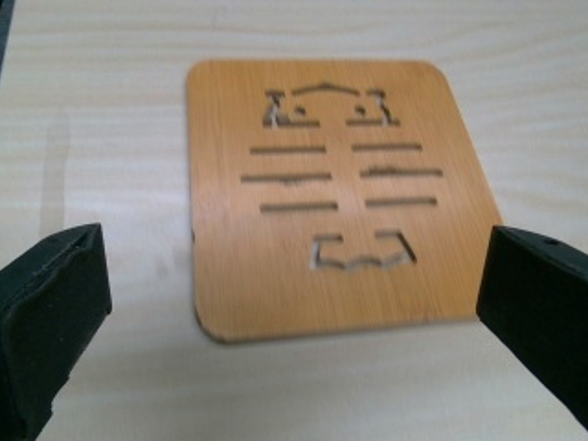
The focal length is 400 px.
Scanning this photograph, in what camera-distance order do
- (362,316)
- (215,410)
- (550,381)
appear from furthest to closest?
(362,316), (215,410), (550,381)

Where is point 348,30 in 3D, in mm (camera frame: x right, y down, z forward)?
(31, -110, 234)

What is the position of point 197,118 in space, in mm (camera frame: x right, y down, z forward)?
(-47, -49, 189)

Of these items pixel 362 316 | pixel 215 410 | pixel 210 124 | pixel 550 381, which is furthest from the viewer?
pixel 210 124

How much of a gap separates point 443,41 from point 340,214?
138 millimetres

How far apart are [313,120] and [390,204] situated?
0.056m

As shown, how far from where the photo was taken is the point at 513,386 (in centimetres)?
16.5

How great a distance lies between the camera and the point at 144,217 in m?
0.164

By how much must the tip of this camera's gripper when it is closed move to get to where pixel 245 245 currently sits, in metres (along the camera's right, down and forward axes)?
(-0.020, 0.003, 0.053)

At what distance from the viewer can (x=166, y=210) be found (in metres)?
0.167

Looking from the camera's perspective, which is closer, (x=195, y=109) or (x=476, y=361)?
(x=476, y=361)

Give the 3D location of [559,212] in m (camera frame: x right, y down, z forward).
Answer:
(0.128, -0.004, 0.204)

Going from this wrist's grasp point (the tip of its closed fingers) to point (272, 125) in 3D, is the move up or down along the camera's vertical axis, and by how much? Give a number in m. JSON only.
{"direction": "up", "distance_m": 0.054}

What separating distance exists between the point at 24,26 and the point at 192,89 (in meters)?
0.096

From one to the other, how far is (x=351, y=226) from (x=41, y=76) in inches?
6.54

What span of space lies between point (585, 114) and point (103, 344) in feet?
0.891

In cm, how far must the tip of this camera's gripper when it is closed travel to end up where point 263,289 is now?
5.3

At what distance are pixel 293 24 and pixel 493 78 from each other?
0.118 metres

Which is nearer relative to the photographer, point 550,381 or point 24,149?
point 550,381

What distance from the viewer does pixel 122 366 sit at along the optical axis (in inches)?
5.51

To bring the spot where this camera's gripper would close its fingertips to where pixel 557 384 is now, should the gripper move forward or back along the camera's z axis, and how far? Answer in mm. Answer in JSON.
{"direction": "back", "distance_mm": 35}

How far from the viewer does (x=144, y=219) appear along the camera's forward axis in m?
0.163

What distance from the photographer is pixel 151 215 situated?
0.540 ft

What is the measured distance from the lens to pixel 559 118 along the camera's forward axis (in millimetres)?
232

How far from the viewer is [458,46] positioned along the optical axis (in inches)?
9.59

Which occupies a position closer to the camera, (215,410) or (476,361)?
(215,410)

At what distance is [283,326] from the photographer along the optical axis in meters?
0.156
